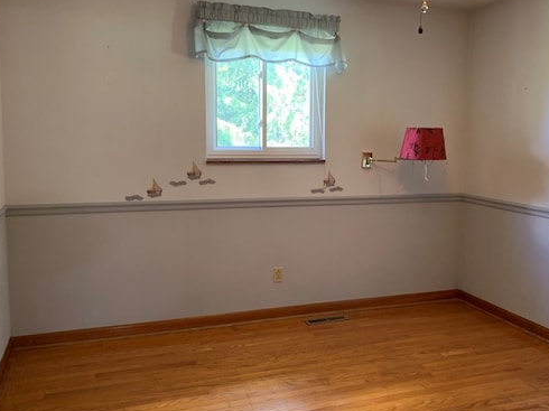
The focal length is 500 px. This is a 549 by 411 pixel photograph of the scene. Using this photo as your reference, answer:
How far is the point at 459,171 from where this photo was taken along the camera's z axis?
12.5ft

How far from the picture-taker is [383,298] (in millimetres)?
3717

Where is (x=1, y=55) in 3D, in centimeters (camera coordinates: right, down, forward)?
(-151, -83, 284)

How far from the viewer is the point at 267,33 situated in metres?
3.17

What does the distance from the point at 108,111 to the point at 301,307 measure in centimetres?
182

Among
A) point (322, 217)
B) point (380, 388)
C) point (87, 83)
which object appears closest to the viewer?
point (380, 388)

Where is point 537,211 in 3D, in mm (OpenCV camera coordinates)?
(1697, 37, 3117)

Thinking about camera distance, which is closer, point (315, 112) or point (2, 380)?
point (2, 380)

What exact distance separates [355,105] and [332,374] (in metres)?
1.82

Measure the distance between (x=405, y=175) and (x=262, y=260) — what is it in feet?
4.03

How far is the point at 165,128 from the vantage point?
10.3 ft

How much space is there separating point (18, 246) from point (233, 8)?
6.27 ft

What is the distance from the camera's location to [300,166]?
3409mm

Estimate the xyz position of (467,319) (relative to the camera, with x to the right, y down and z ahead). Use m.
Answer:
(1.37, 0.81, 3.46)

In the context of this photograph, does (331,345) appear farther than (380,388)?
Yes

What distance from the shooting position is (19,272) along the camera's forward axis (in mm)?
3010

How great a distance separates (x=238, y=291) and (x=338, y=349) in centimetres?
81

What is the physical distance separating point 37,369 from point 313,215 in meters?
1.88

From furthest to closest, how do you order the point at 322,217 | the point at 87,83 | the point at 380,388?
the point at 322,217, the point at 87,83, the point at 380,388

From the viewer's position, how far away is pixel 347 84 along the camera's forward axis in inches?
135

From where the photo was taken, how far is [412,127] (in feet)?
11.8

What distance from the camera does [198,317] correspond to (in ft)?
11.0

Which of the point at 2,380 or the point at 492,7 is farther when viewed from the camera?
the point at 492,7
